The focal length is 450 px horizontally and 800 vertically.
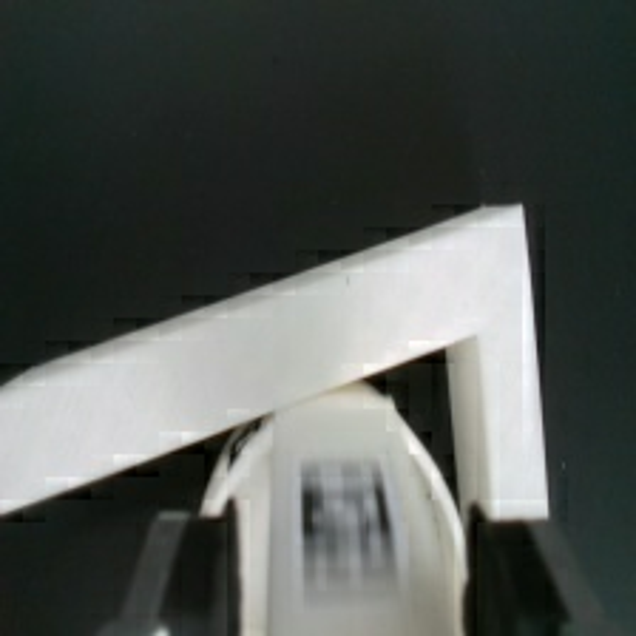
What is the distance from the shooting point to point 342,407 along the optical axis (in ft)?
0.490

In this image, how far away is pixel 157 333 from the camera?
5.39 inches

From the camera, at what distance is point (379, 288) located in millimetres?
145

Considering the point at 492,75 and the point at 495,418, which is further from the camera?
the point at 492,75

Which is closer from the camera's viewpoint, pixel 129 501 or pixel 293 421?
pixel 293 421

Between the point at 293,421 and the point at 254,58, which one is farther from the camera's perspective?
the point at 254,58

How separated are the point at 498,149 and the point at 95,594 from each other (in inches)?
7.13

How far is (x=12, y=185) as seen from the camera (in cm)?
15.5

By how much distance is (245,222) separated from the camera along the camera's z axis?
6.54 inches

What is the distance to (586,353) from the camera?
18.8 cm

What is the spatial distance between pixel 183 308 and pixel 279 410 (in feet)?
0.155

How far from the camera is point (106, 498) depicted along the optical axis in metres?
0.166

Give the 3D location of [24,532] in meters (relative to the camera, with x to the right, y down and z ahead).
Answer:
(-0.108, 0.045, 0.162)

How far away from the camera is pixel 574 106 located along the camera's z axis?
0.180 meters

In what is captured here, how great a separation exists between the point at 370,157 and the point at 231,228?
0.055 metres

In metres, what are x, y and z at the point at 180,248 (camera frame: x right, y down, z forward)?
(-0.052, -0.013, 0.164)

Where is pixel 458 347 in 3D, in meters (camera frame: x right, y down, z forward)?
(0.051, 0.007, 0.167)

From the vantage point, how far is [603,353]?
18.9 centimetres

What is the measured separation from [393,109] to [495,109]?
0.041 m

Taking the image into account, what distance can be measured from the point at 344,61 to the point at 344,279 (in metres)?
0.053

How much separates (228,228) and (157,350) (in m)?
0.041
